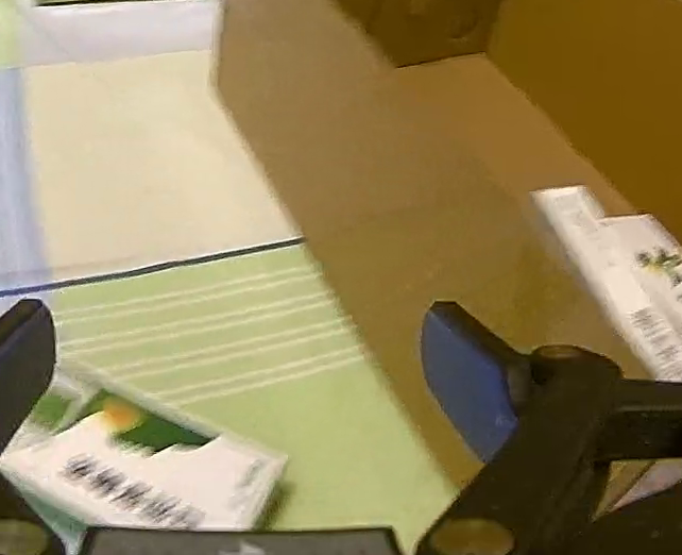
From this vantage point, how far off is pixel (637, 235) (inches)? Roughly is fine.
15

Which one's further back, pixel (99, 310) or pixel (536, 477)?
pixel (99, 310)

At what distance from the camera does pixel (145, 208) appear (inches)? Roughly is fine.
15

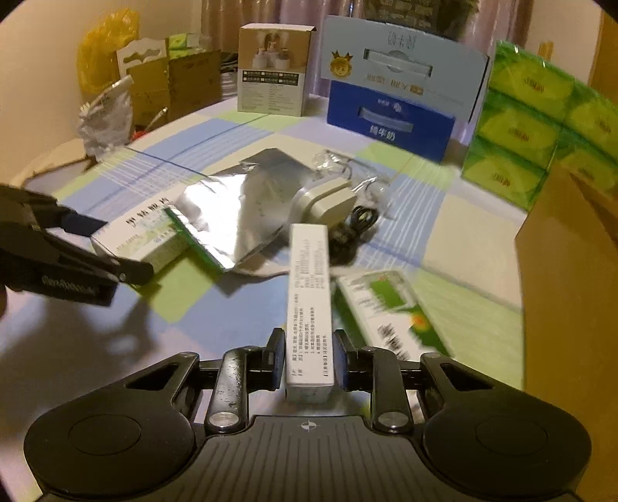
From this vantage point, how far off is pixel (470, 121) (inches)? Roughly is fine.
15

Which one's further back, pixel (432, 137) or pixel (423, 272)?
pixel (432, 137)

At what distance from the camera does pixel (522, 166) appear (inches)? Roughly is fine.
13

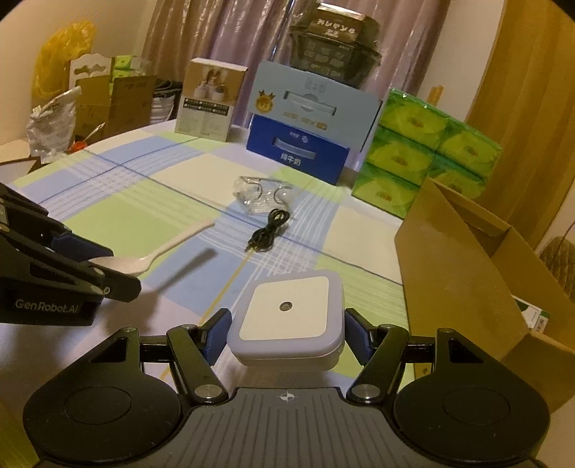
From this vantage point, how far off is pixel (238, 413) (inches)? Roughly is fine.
2

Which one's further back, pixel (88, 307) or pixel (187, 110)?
pixel (187, 110)

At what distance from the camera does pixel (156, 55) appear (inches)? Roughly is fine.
53

